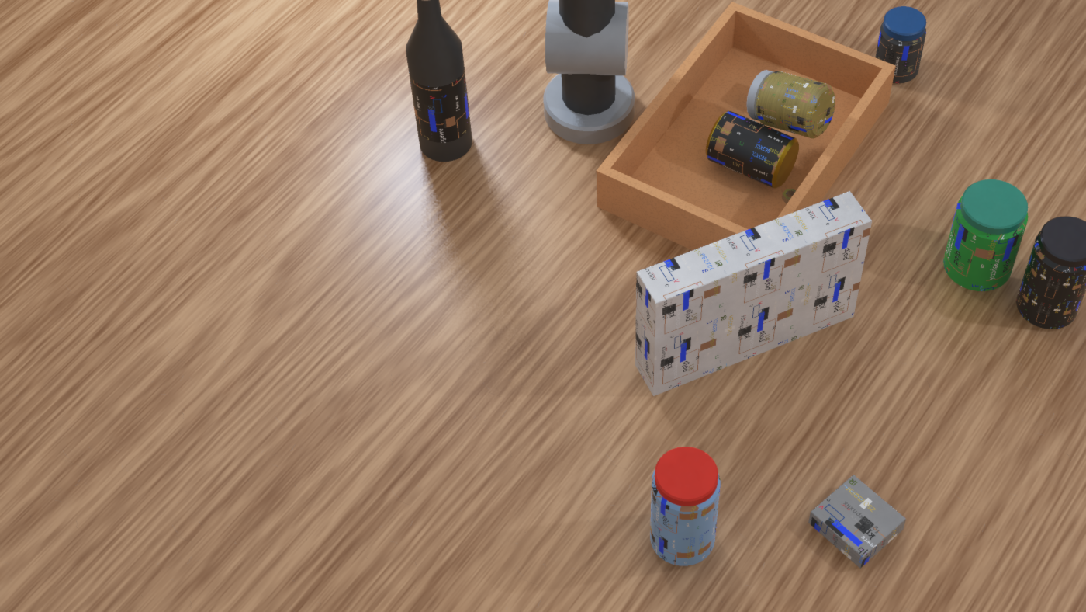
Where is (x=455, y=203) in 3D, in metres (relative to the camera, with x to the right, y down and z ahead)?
(-0.121, -0.143, 2.254)

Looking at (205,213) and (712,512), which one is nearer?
(712,512)

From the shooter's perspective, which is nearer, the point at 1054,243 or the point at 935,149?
the point at 1054,243

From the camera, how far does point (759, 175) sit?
2.21 m

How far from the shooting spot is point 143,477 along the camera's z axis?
200.8 cm

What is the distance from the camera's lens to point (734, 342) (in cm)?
203.2

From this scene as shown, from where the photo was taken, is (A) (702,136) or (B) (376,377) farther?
(A) (702,136)

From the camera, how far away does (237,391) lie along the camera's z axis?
207.9cm

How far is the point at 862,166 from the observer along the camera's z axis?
2.27 m

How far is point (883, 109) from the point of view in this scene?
7.636 ft

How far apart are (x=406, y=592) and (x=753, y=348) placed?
0.54m

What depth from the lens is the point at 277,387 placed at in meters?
2.08

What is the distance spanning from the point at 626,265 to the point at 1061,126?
2.179 ft

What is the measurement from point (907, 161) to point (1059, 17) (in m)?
0.38

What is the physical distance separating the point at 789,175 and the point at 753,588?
637mm

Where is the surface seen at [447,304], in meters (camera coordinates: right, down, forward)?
(-0.126, -0.003, 2.150)

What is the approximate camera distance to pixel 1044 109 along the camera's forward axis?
7.600ft
